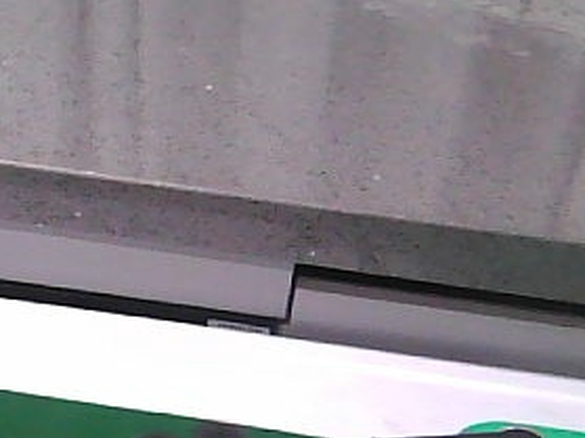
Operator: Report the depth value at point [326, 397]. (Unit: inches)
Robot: 22.8 inches.
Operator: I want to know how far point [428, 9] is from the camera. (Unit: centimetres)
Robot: 98.8 centimetres.
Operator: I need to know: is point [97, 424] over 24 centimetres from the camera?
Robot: Yes.
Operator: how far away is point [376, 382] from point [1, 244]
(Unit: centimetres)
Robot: 24.0 centimetres.
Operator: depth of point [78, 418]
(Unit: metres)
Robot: 0.430 metres.
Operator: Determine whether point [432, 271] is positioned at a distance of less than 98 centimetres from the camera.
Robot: Yes.
